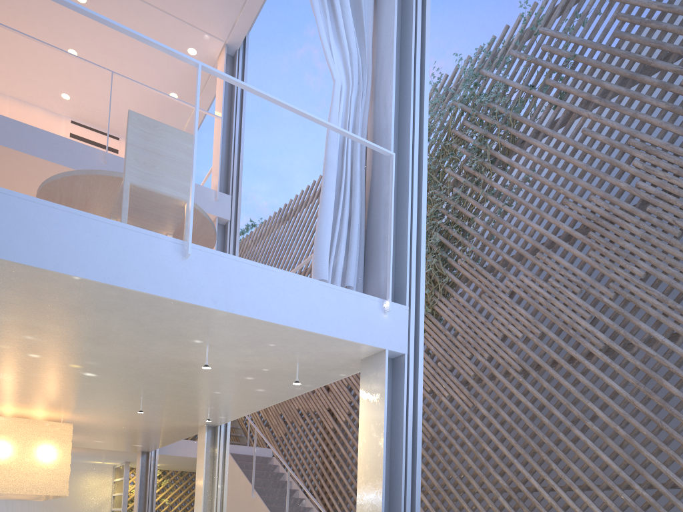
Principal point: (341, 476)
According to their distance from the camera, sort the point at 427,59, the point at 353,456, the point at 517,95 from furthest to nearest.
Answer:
the point at 353,456, the point at 517,95, the point at 427,59

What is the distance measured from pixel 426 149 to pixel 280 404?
396cm

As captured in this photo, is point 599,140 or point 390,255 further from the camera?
point 599,140

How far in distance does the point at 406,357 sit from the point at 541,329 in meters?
1.91

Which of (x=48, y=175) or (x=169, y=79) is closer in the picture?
(x=48, y=175)

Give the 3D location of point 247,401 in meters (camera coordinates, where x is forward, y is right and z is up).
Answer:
(2.67, -0.46, 0.37)

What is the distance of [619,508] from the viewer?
299 cm

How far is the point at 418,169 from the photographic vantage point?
1.94m

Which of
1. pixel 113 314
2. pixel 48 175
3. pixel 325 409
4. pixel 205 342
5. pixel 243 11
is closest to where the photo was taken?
pixel 113 314

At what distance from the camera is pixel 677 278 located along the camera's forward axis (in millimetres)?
2786

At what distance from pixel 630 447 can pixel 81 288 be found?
4.00 m

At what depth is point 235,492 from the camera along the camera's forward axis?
522 centimetres

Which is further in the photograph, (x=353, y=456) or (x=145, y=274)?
(x=353, y=456)

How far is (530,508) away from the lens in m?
3.41

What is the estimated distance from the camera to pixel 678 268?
2.79 m

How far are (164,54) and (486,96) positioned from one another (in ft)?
7.19

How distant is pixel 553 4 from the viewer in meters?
3.56

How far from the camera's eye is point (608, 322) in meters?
3.05

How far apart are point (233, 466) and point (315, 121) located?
12.7 feet

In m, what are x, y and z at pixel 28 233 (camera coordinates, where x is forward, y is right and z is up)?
(1.26, -0.72, 0.56)

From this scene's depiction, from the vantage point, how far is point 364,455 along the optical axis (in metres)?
1.86

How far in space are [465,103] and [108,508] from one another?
5.47 m

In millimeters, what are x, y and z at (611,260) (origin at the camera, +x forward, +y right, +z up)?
(3124, 1536, 1232)
